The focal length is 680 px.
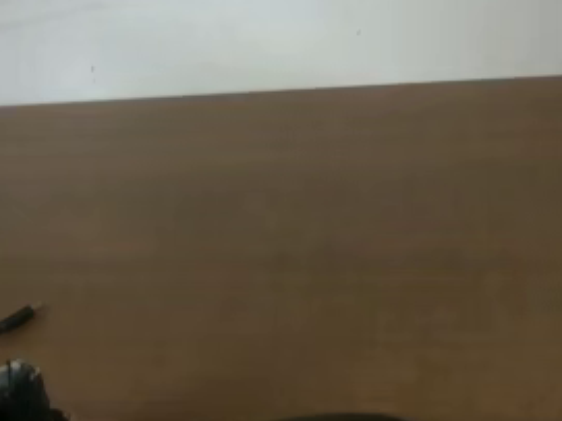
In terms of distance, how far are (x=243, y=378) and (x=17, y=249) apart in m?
0.22

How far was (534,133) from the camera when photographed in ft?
1.63

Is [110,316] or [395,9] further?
[395,9]

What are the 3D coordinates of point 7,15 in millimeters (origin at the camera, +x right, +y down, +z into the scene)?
(-256, -187, 666)

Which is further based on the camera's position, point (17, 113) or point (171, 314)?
point (17, 113)

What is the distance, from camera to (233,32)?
2.055 ft

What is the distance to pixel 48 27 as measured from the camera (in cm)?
66.5

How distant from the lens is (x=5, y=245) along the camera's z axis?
493mm

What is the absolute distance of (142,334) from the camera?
0.39 m

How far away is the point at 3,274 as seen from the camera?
1.509 feet

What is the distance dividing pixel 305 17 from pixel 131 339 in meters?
0.34

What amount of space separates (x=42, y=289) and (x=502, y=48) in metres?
0.42

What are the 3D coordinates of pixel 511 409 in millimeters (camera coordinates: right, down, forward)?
(103, 88, 294)

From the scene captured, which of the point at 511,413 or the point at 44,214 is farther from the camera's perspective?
the point at 44,214

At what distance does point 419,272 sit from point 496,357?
0.255 ft

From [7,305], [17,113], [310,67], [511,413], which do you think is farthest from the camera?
[17,113]

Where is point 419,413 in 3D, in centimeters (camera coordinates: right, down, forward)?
(6.3, 9.1, 30.4)

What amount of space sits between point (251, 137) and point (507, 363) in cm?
31.8

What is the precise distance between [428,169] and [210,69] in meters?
0.27

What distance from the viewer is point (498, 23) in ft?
1.86

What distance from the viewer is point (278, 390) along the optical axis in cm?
33.2

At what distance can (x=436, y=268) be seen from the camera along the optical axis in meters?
0.38

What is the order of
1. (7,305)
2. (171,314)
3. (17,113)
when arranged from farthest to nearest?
1. (17,113)
2. (7,305)
3. (171,314)
